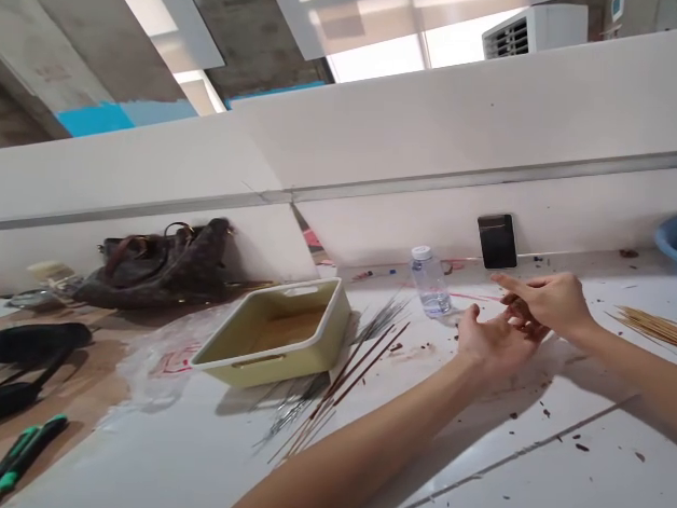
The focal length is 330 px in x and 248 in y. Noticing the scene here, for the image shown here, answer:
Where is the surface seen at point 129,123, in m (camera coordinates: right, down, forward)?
(-1.159, -1.028, 2.711)

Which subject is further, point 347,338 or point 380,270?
point 380,270

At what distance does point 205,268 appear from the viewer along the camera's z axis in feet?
3.235

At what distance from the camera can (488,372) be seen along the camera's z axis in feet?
1.142

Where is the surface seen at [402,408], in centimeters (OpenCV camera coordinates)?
(6.3, 21.8, 33.8)

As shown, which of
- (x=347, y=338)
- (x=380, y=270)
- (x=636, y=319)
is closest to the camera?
(x=636, y=319)

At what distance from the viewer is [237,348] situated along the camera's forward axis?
0.719 meters

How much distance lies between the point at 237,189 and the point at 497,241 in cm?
61.1

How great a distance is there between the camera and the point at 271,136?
782 millimetres

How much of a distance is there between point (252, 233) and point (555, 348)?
0.852 m

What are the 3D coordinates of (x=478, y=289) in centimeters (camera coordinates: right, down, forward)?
(29.1, 10.3, 66.4)

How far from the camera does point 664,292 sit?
44.4 cm

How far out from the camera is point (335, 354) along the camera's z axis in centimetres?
58.5

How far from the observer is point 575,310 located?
31.9 centimetres

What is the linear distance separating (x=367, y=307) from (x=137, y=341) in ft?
1.421

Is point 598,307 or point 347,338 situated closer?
point 598,307

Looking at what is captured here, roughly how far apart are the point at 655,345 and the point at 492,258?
1.325 ft

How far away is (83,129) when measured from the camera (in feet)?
8.968

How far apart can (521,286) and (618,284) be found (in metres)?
0.352

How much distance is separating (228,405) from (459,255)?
60.5 cm

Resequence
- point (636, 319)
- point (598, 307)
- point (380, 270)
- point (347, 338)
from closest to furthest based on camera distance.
point (636, 319)
point (598, 307)
point (347, 338)
point (380, 270)

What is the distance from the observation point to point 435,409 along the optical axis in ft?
1.101
